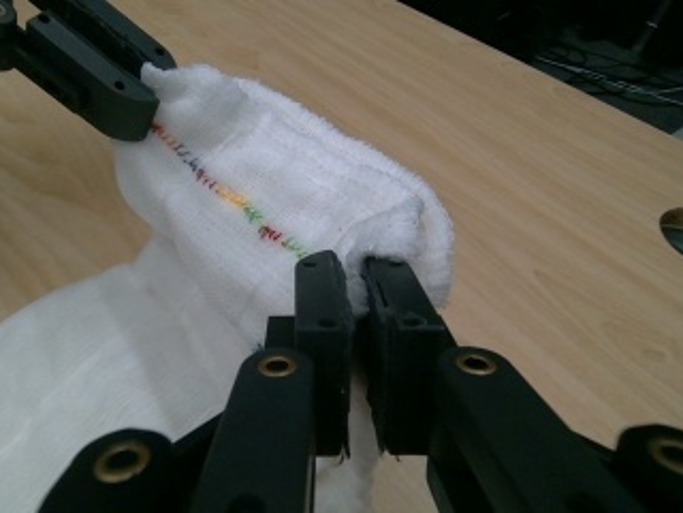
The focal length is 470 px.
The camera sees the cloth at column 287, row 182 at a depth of 4.7 in.
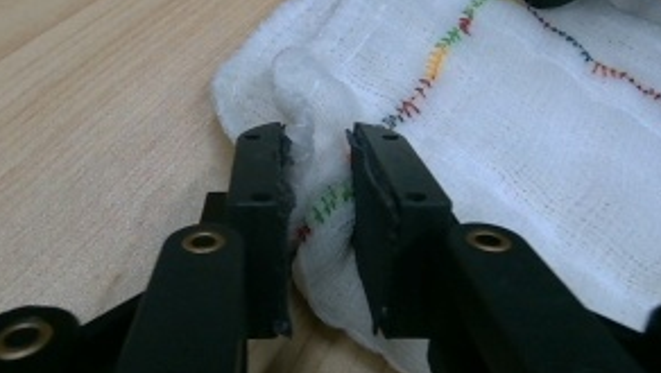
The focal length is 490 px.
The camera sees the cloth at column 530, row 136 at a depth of 4.4 in.
